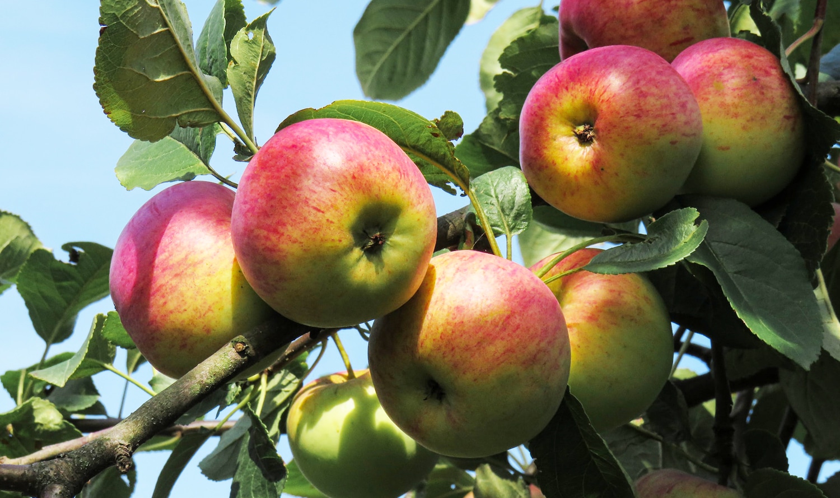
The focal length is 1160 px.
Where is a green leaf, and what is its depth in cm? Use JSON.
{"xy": [401, 134], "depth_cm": 45.1}
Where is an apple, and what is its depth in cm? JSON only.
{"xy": [334, 223], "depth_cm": 38.5}
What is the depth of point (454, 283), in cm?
40.7
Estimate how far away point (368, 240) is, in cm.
39.3
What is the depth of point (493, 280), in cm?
40.7
